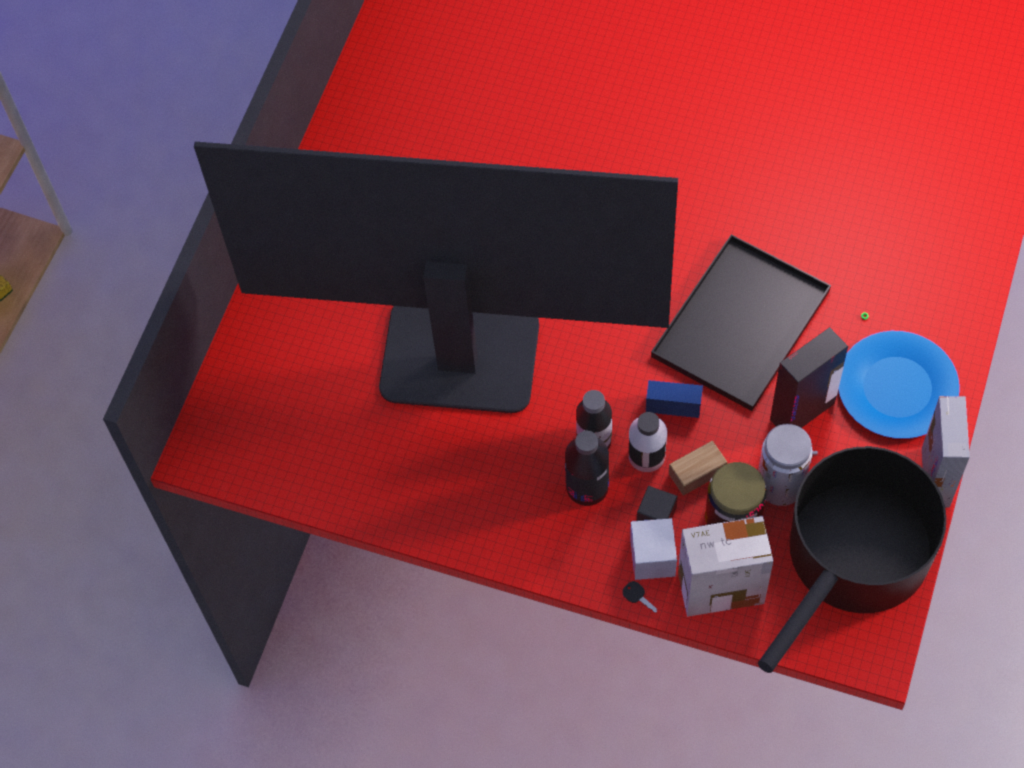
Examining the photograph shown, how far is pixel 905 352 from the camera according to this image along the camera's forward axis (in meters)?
2.866

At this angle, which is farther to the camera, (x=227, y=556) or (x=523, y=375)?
(x=227, y=556)

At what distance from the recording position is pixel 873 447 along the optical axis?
2.683 metres

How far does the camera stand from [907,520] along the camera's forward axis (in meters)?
2.753

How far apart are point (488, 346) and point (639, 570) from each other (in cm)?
41.8

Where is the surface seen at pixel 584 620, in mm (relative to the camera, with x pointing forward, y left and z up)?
(3674, -134, -436)

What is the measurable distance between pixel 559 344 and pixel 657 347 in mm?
143

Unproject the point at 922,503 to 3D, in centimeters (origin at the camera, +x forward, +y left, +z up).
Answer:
(272.1, -56.1, -16.3)

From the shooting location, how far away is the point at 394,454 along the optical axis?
2.833 metres

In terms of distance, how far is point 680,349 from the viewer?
2.888 m

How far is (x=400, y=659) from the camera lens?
11.989ft

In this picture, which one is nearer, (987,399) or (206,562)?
(206,562)

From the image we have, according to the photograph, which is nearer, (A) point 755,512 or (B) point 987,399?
(A) point 755,512

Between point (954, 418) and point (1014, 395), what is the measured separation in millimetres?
1266

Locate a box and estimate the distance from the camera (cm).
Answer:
[653, 549], 268.6 cm

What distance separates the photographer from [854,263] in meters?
2.944

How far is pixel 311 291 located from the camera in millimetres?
2765

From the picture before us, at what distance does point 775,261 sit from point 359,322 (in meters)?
0.621
